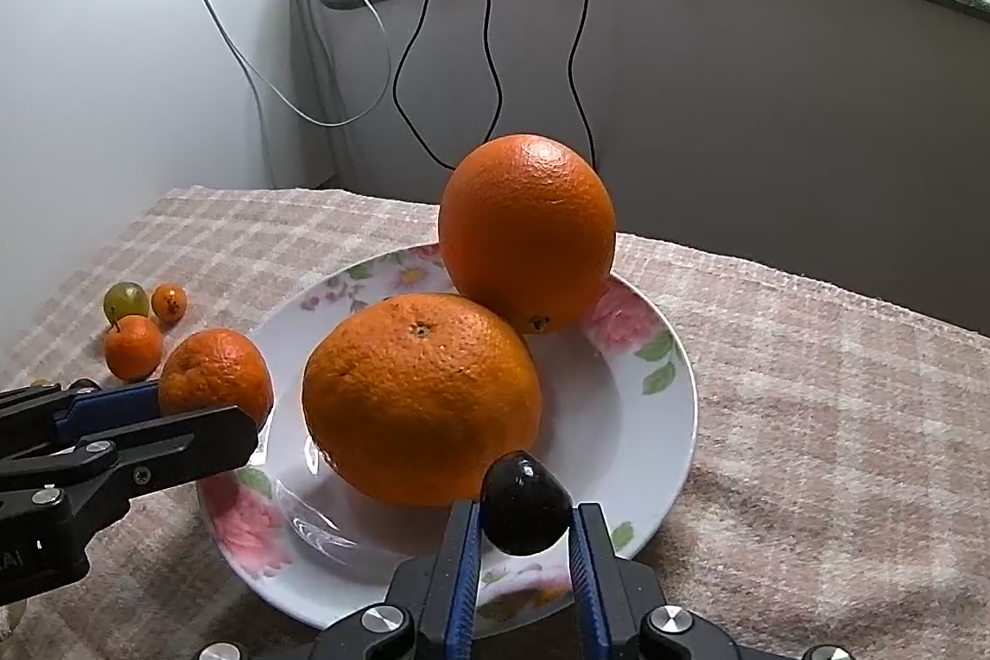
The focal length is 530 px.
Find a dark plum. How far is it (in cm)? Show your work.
Pixel: (523, 504)
Endpoints: (485, 472), (556, 543)
Apparent size = √((556 - 485)² + (543 - 472)²) = 100 px
True size ≈ 2.3 cm
Distance from the camera = focal length · true size / apparent size = 530 · 2.3 / 100 = 12.2 cm
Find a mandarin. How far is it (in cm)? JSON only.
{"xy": [216, 374], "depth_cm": 14.2}
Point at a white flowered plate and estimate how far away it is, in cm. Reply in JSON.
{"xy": [654, 425], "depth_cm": 17.2}
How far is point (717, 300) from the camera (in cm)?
25.4
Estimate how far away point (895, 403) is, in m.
0.199
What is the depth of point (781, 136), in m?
0.443
